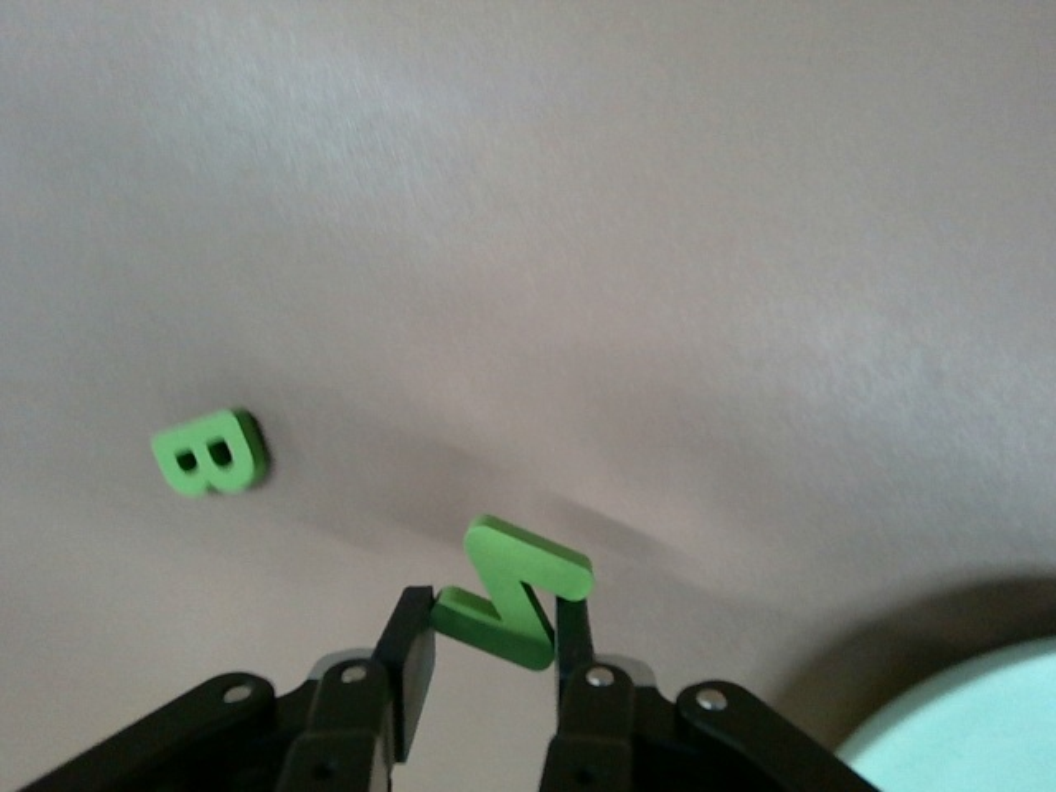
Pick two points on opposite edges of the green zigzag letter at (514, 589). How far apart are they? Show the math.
Physical span ≈ 3.0 cm
Opposite edges: (488, 653), (538, 536)
Span in the image = √((538 - 488)² + (653 - 536)²) = 127 px
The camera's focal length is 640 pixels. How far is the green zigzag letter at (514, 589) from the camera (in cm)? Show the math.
Distance = focal length × physical span / span in the image = 640 × 3.0 / 127 = 15.1 cm
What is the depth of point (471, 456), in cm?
20.1
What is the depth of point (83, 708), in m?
0.231
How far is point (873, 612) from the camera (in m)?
0.199
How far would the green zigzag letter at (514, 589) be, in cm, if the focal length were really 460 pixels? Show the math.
Distance = focal length × physical span / span in the image = 460 × 3.0 / 127 = 10.9 cm
